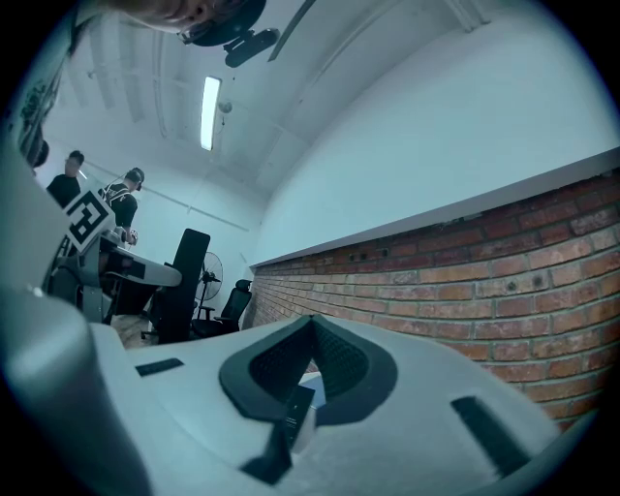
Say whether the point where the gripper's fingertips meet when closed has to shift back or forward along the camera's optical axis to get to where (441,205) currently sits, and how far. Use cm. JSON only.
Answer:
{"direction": "forward", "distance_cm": 23.1}

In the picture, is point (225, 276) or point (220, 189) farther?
point (220, 189)

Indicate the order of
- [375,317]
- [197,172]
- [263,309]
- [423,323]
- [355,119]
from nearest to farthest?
[423,323] → [375,317] → [355,119] → [263,309] → [197,172]

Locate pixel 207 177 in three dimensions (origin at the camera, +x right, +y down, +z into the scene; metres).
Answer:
(-2.108, -1.375, 2.459)

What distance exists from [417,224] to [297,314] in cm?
92.3

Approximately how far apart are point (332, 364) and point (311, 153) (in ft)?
6.56

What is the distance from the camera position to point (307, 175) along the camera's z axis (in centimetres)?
144.1

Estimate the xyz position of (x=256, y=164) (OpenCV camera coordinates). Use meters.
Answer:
(-1.048, -1.540, 2.475)

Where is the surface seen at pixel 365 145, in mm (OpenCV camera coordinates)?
(325, -597, 749)

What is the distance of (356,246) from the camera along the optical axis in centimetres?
76.5

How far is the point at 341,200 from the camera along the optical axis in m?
0.78

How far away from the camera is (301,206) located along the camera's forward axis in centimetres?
125.8

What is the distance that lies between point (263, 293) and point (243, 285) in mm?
377

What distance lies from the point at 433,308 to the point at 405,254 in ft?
0.75

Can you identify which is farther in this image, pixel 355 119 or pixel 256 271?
pixel 256 271

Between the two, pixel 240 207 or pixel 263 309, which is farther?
pixel 240 207

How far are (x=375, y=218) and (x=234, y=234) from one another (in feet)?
8.87

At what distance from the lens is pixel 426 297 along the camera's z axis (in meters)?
0.40

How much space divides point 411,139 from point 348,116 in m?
1.02

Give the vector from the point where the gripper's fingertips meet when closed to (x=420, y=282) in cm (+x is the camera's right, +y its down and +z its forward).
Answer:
(39.4, 7.8, 33.3)

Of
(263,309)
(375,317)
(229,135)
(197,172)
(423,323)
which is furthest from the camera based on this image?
(197,172)

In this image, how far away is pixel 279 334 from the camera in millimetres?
82

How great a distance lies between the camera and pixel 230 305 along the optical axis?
182.8 cm

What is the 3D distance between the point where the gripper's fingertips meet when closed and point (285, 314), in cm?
117.7

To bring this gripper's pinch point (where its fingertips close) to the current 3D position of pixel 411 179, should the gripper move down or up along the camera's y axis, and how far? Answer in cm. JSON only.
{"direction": "up", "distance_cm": 29.2}

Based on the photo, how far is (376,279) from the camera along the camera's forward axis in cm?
60.1

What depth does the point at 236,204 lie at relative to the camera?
2.73 metres
